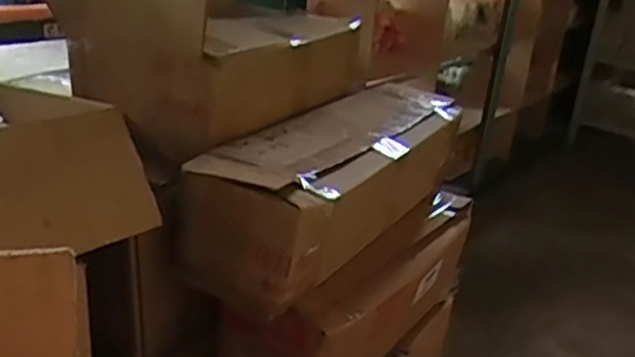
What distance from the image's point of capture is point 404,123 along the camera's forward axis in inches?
43.01

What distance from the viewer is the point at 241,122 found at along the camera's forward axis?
36.95 inches

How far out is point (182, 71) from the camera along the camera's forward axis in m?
0.873

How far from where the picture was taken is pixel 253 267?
78.0 cm

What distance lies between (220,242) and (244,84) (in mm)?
256

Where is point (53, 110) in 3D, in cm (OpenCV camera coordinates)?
(-32.1, -8.2, 81.7)

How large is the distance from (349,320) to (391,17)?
2024 millimetres

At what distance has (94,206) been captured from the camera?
0.657 metres

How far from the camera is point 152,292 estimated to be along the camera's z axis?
0.859m

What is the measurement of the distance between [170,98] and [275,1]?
728mm

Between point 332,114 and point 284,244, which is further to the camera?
point 332,114

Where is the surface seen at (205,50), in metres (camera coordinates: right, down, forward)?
(-0.146, -0.168, 0.881)

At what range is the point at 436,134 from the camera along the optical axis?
114.7 cm

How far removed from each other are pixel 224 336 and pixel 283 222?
8.41 inches

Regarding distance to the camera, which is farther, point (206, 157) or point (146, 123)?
point (146, 123)

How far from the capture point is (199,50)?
854 millimetres

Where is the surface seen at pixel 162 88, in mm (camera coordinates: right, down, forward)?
(-207, -120, 898)

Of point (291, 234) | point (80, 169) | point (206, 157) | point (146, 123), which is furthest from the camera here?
point (146, 123)

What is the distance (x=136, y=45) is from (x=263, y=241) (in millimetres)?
333

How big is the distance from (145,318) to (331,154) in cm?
32.4

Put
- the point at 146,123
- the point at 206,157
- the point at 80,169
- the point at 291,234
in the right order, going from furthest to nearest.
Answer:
1. the point at 146,123
2. the point at 206,157
3. the point at 291,234
4. the point at 80,169

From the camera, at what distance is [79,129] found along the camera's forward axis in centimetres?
67.1
